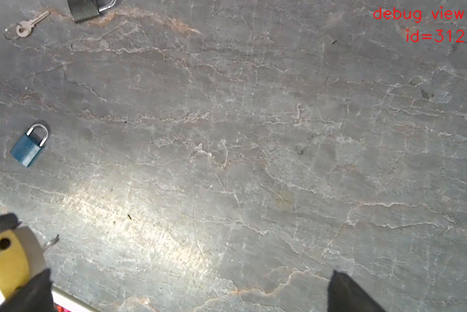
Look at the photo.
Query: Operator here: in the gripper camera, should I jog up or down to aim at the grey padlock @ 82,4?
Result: up
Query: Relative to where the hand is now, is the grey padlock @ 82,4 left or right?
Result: left
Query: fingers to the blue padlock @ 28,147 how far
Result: 11.4 inches
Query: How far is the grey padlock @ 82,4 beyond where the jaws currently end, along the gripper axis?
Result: 10.9 inches
